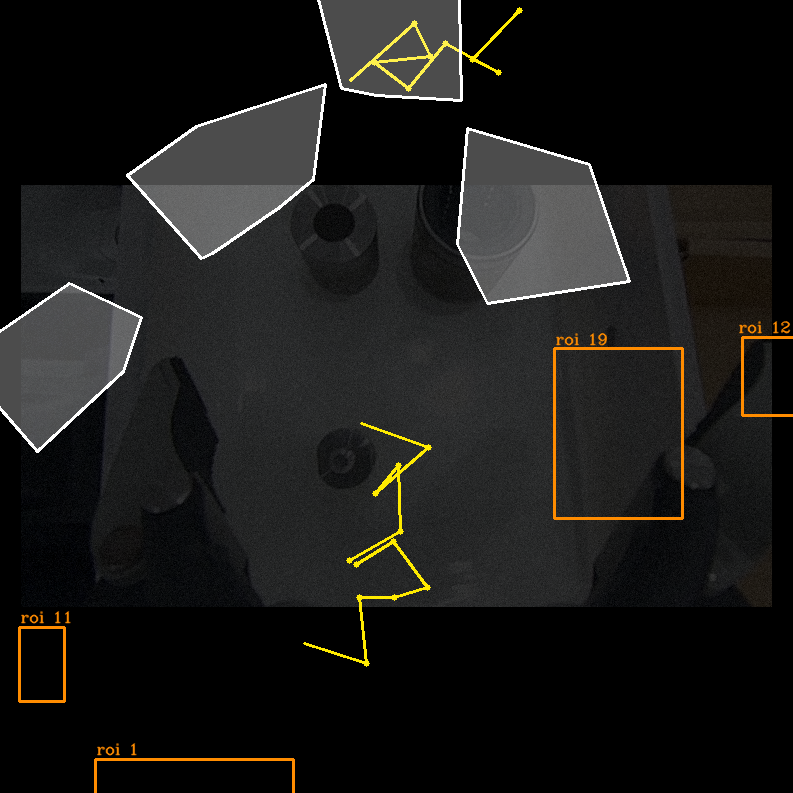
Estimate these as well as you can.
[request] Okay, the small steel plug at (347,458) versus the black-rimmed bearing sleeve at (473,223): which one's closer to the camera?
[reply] The small steel plug.
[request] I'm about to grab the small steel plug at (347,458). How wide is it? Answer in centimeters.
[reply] Around 2.4cm.
